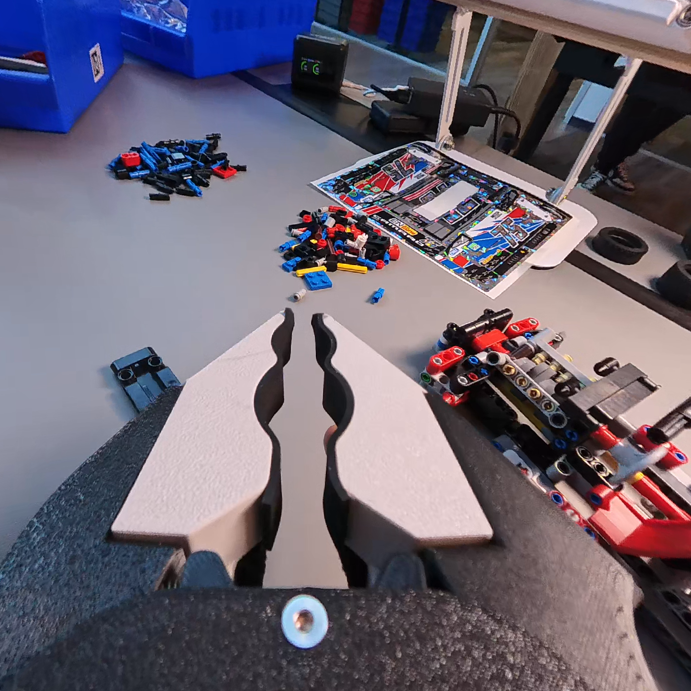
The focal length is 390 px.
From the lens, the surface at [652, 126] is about 159.5 cm away.
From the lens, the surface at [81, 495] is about 6.4 cm away.
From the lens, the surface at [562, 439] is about 18.4 cm away.
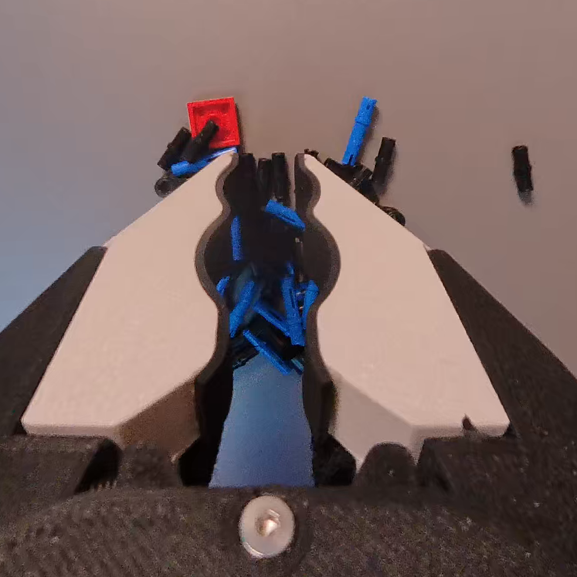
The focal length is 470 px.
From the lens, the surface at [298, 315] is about 17.5 cm away.
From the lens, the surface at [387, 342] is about 8.0 cm away.
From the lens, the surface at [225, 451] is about 20.9 cm away.
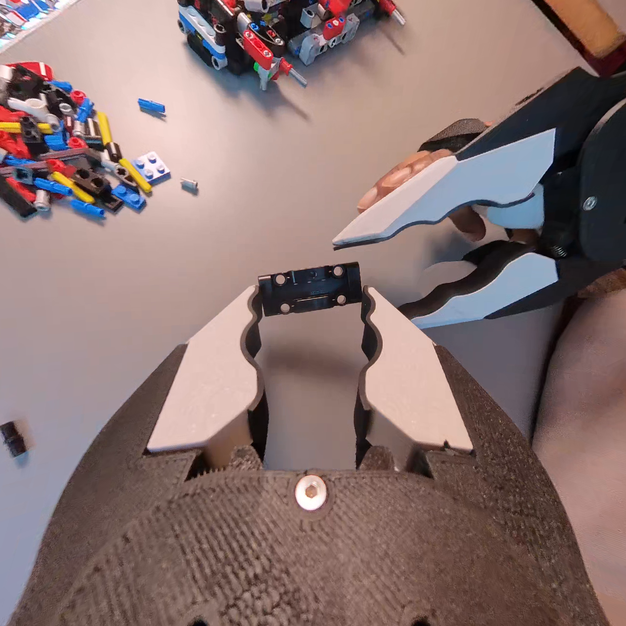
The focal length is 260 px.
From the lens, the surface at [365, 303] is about 12.6 cm away.
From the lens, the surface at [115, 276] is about 15.1 cm away.
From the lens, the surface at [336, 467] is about 17.1 cm away.
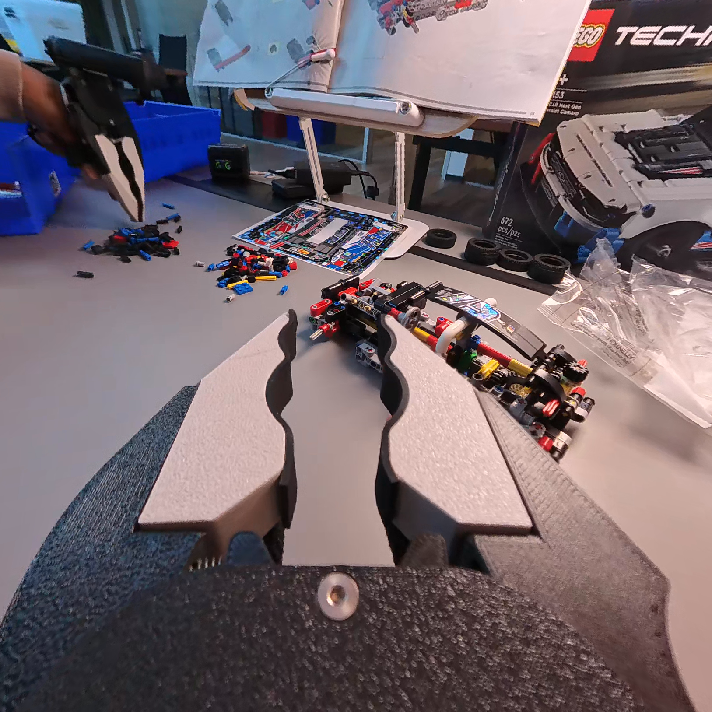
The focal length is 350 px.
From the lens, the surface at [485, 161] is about 382.1 cm away.
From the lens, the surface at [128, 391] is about 25.2 cm away.
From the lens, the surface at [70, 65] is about 37.2 cm away.
